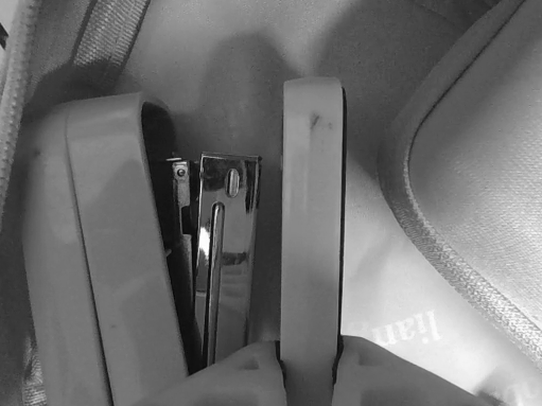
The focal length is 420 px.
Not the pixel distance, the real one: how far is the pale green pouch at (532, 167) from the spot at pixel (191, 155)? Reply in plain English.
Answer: 9.0 cm or so.
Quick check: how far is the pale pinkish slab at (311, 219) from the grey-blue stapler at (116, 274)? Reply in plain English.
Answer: About 4.3 cm.
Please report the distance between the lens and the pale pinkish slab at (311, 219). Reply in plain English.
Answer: Somewhere near 8.0 cm.
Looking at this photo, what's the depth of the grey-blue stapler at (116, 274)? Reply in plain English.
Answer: The depth is 9.0 cm.
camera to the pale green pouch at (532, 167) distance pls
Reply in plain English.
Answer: Maybe 7.5 cm.
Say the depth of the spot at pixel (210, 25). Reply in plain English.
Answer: Around 12.6 cm.
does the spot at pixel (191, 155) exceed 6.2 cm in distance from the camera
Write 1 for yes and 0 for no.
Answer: 1
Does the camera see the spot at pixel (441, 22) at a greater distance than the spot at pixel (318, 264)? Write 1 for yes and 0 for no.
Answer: 1
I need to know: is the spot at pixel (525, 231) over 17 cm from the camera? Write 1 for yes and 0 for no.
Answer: 0
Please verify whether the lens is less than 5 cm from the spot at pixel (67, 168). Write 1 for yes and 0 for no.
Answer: 0
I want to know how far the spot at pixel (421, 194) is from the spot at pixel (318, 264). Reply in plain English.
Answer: Straight line: 2.6 cm.
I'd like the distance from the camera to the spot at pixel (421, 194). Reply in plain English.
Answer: Estimated at 8.4 cm.
